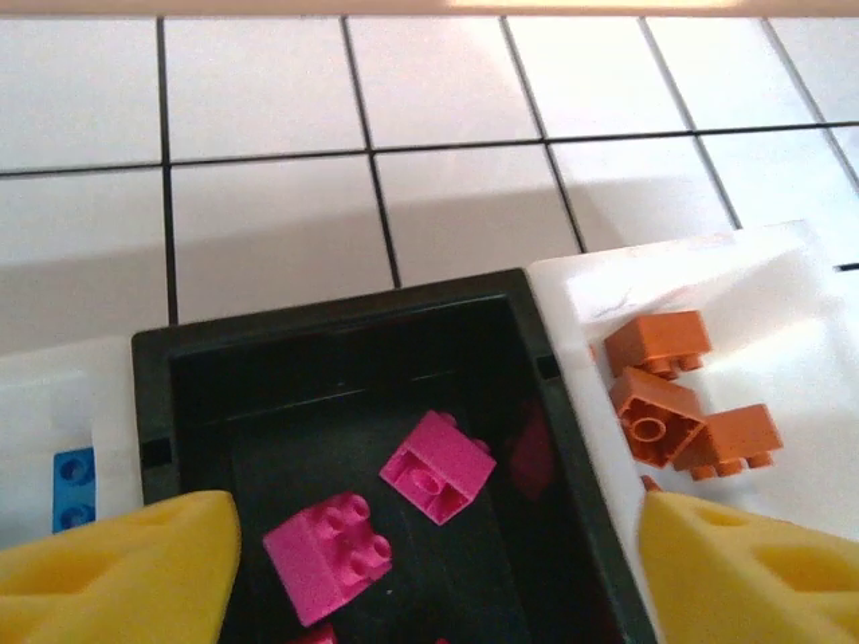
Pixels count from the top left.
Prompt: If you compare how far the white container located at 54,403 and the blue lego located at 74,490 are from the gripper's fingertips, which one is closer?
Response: The white container

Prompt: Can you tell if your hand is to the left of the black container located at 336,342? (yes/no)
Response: No

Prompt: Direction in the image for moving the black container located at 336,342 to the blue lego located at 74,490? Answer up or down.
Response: Down

